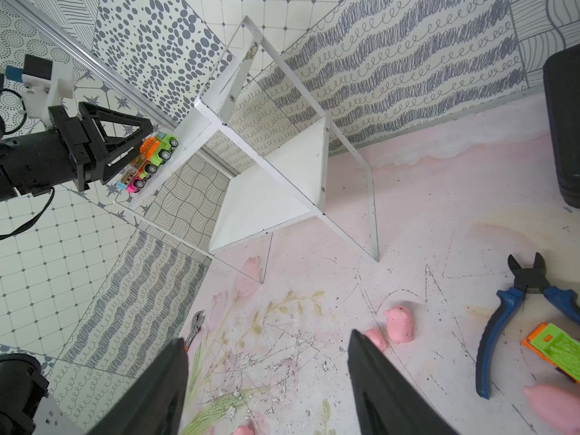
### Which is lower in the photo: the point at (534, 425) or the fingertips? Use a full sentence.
In the photo, the point at (534, 425) appears lower than the fingertips.

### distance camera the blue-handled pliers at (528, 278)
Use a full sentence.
The estimated depth of the blue-handled pliers at (528, 278) from the camera is 26.5 cm.

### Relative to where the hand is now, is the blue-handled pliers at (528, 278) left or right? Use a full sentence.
To center on the blue-handled pliers at (528, 278), the arm must translate right.

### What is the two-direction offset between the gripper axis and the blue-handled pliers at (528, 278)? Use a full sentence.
To center the blue-handled pliers at (528, 278) on the tool axis, the gripper moves 27.9 cm right and 9.4 cm down.

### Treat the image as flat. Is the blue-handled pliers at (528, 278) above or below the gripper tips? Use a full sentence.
In the image, the blue-handled pliers at (528, 278) is above the gripper tips.

